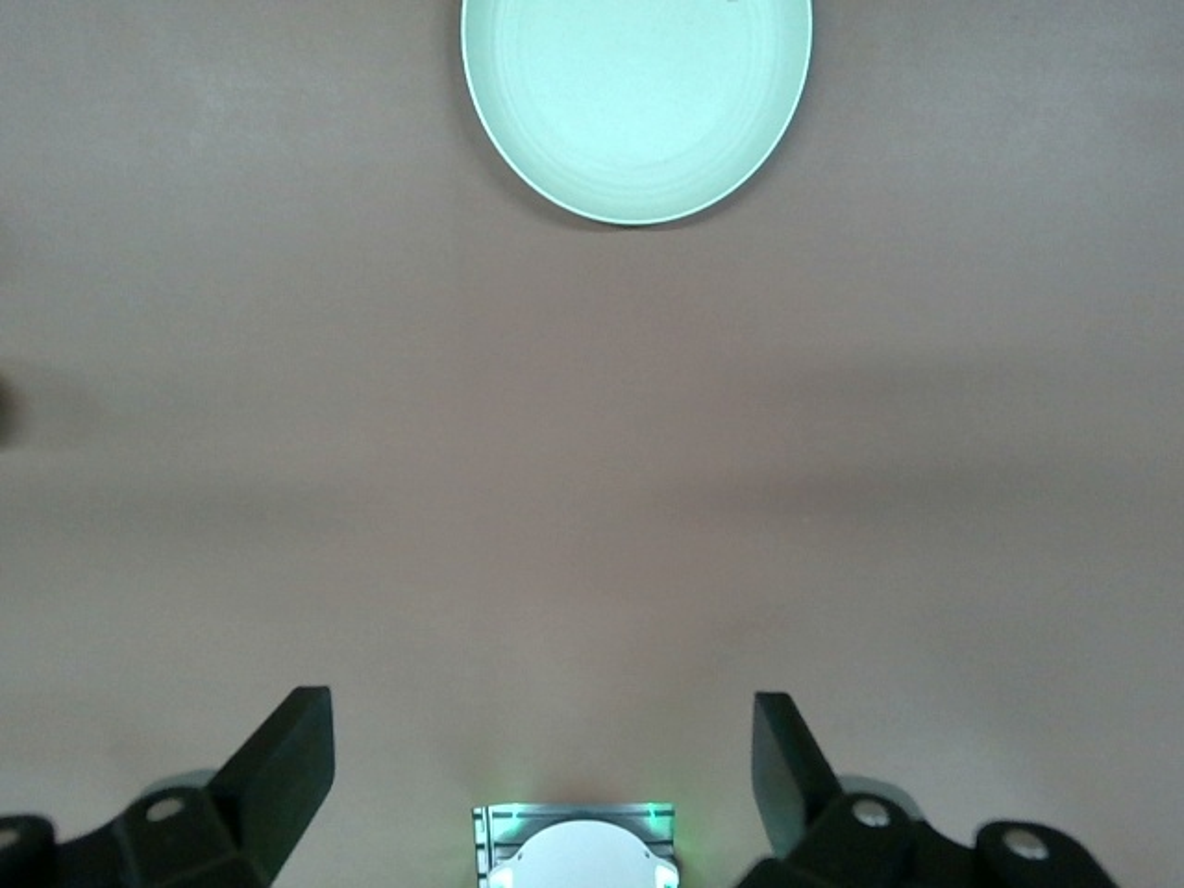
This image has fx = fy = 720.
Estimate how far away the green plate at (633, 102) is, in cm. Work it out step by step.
True span ≈ 20.9 cm
Edges: (476, 113), (794, 113)
Span in pixels = 794 - 476 = 318 px
Depth = focal length × true span / span in pixels = 720 × 20.9 / 318 = 47.3 cm
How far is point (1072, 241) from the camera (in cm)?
52.0
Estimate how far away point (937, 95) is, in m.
0.487
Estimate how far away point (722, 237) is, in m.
0.516
